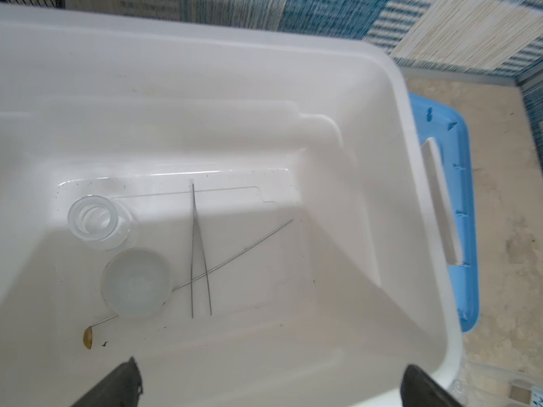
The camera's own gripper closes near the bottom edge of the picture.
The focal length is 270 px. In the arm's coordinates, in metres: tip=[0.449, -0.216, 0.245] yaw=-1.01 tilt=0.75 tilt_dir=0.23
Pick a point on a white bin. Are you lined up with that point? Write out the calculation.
White bin: pixel (55, 107)
Going straight down, the gripper lands at: (209, 324)
Gap right in the image: about -0.122 m
Gap up in the image: about 0.146 m
Image right, in the arm's axes = (cos(yaw), sin(yaw)) = (cos(-1.01), sin(-1.01)) = (0.532, -0.847)
Image up, in the arm's axes = (-sin(yaw), cos(yaw)) = (0.847, 0.532)
Move = gap right * image right + gap up * image up = -0.122 * (0.532, -0.847) + 0.146 * (0.847, 0.532) = (0.059, 0.181) m
Target = tip + move = (0.449, -0.216) + (0.059, 0.181) = (0.508, -0.035) m
Length of the move = sqrt(0.059^2 + 0.181^2) = 0.190 m
Lined up (within 0.02 m)? 0.190 >= 0.02, so no
